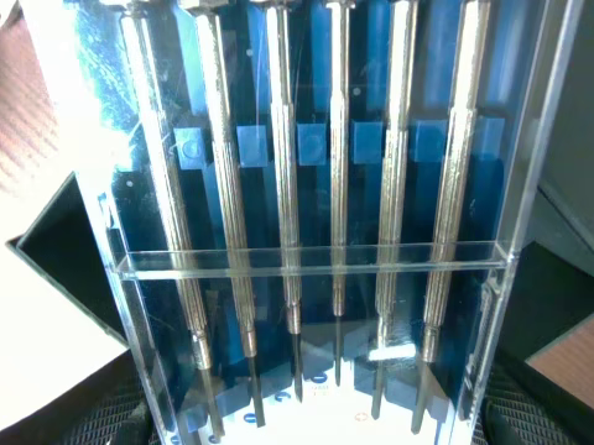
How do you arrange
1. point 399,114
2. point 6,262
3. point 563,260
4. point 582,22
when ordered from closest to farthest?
point 399,114, point 582,22, point 563,260, point 6,262

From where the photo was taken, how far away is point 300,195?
6.8 cm

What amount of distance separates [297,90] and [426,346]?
0.053 metres

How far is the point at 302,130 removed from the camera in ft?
0.209

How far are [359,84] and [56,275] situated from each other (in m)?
0.176

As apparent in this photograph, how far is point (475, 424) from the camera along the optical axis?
3.03 inches

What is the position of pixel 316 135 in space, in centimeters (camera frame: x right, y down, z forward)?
(0.3, -1.4, 6.4)

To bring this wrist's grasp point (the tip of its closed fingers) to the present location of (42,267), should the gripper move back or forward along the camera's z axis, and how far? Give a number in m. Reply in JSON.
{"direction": "forward", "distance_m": 0.088}

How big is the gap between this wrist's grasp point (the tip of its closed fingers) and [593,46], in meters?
0.178

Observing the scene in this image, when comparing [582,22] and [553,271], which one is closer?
[582,22]

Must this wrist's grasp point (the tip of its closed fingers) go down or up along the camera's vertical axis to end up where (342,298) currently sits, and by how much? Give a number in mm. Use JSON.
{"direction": "up", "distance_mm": 20}

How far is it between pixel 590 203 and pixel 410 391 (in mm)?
130

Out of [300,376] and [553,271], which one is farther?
[553,271]

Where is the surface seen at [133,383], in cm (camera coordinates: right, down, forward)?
(-2.9, 2.9, 7.3)

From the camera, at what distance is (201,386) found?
80mm

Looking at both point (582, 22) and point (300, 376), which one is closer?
point (300, 376)

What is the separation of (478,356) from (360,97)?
5.1 centimetres

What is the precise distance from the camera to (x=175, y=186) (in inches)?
2.60

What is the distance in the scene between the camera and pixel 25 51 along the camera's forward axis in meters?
0.235

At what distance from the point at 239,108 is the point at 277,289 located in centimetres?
3.3

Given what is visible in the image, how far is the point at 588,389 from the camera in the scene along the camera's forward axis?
0.862ft

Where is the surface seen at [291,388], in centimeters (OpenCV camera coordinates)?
(-0.1, 3.4, 8.2)

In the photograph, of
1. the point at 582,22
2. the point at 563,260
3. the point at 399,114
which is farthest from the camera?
the point at 563,260

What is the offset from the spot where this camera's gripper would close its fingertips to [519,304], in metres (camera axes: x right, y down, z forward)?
(0.112, 0.008, 0.108)

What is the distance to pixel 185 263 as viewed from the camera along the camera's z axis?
69 mm

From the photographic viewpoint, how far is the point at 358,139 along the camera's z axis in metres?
0.064

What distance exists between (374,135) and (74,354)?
29.8 centimetres
